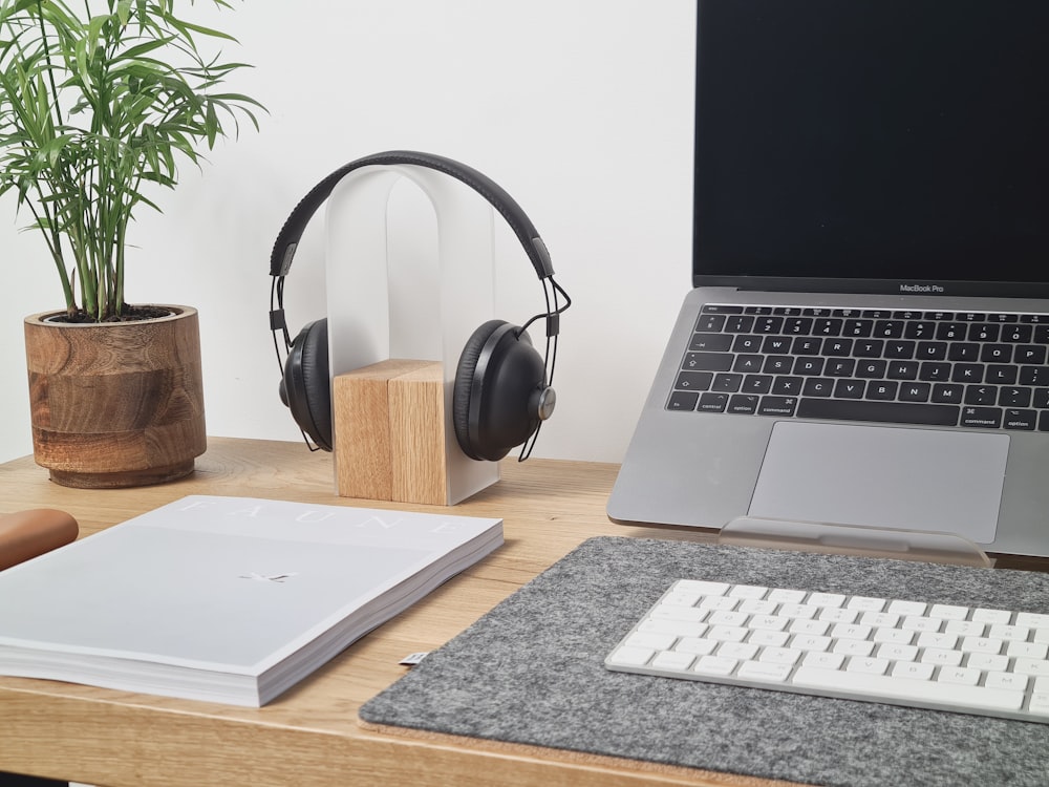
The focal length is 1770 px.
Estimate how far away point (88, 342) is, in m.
1.056
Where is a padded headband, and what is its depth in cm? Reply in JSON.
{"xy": [419, 161], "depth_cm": 100.3}
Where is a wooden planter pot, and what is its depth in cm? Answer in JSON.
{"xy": [115, 400], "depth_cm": 106.5}
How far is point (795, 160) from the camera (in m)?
1.025
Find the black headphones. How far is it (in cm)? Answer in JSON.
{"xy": [484, 360], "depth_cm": 99.9}
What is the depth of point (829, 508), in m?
0.920
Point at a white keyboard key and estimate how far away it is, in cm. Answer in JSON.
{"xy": [908, 689], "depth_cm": 72.6}
